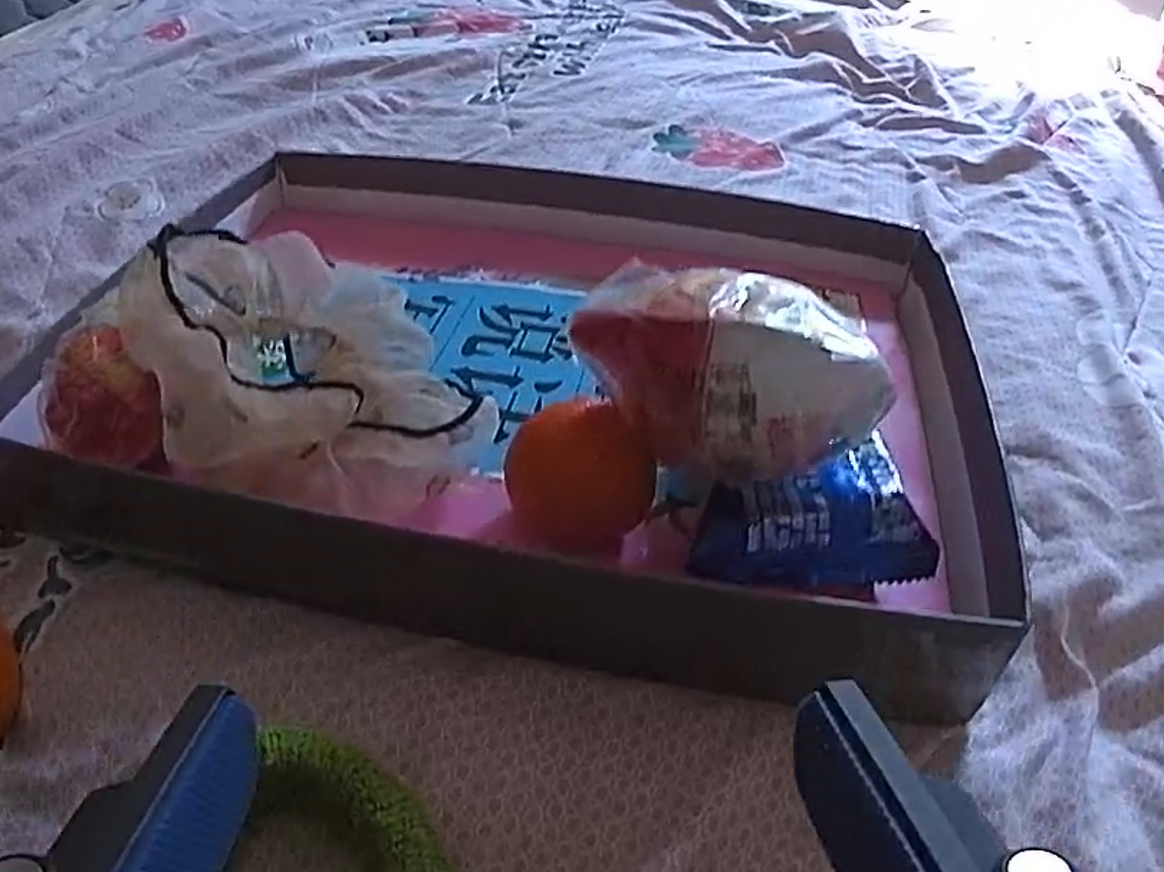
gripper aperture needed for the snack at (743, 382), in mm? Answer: 53 mm
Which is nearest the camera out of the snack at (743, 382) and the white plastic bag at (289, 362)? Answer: The snack, it seems.
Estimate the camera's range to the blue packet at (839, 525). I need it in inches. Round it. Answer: 8 in.
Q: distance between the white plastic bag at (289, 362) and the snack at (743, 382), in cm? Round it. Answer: Close to 12 cm.
